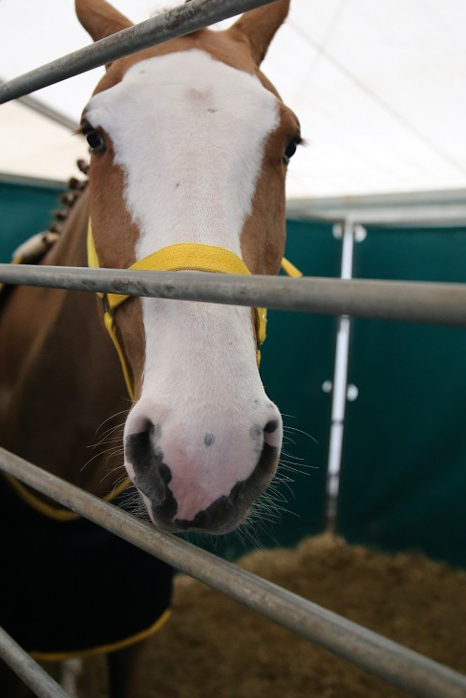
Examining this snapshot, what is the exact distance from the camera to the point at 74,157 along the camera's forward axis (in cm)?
351

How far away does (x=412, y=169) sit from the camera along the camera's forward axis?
3.35m

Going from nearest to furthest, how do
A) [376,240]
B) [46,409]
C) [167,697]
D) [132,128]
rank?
[132,128]
[46,409]
[167,697]
[376,240]

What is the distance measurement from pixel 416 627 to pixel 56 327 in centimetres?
253

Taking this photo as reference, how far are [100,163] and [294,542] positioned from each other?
3.31 m

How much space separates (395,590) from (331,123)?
2.64 metres

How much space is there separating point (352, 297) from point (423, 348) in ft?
11.1

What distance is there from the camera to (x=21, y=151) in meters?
3.38

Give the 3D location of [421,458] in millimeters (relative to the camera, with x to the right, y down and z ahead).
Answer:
(1203, 690, 3748)

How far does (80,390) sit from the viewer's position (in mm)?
1429

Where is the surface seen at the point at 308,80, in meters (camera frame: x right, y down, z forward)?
(0.37, -1.32, 2.76)

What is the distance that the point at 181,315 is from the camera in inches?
31.5

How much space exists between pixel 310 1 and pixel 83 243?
1.59m

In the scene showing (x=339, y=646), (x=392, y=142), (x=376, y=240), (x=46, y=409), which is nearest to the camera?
(x=339, y=646)

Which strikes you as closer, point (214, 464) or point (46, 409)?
point (214, 464)

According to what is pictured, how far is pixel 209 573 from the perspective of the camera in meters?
0.58

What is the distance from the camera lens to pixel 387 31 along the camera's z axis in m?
2.38

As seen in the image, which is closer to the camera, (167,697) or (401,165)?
(167,697)

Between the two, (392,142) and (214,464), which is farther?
(392,142)

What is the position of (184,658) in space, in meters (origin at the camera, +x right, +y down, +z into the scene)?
(-0.22, 1.40, 2.75)

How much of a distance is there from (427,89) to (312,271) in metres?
1.33

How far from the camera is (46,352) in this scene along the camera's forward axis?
146cm

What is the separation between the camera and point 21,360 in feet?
5.24
